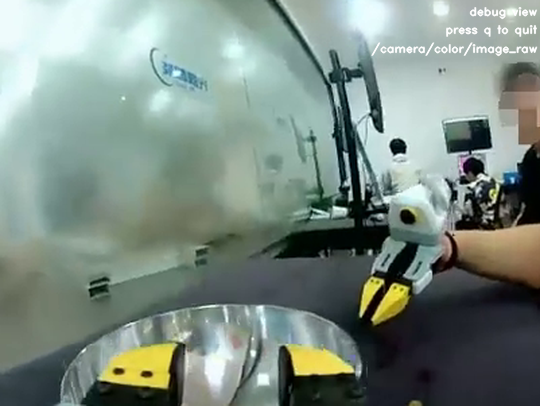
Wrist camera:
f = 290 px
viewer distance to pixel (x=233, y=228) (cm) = 94.9
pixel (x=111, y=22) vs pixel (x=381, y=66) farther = pixel (x=381, y=66)
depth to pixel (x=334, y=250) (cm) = 128.3
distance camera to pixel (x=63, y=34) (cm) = 35.8
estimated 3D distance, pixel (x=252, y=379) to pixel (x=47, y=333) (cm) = 36.5
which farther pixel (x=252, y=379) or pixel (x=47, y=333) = pixel (x=47, y=333)
